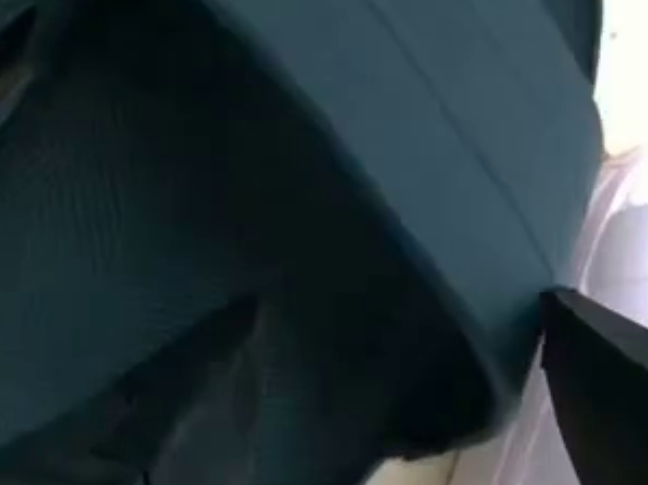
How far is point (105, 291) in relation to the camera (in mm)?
135

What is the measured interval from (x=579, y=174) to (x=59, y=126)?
0.313ft

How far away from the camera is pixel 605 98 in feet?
0.864

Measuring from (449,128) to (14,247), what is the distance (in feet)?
0.271

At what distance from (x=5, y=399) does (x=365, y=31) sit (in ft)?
0.297

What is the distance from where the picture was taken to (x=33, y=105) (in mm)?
129

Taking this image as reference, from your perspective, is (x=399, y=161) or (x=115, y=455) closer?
(x=115, y=455)

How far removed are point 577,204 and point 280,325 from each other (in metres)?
0.061

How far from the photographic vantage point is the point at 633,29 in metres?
0.275

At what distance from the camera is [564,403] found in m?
0.097

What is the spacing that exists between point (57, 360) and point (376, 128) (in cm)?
7.8

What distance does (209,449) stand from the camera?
0.247 feet

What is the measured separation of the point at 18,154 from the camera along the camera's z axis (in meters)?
0.130

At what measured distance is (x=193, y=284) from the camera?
13.8 cm

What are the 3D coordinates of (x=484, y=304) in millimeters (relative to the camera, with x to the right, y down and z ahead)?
(23, 9, 99)

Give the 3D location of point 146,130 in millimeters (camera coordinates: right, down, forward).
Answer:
(-34, -21, 132)

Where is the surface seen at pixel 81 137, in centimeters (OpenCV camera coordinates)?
(-4.6, -2.0, 13.2)

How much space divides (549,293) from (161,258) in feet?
0.239

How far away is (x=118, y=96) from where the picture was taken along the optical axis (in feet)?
0.428
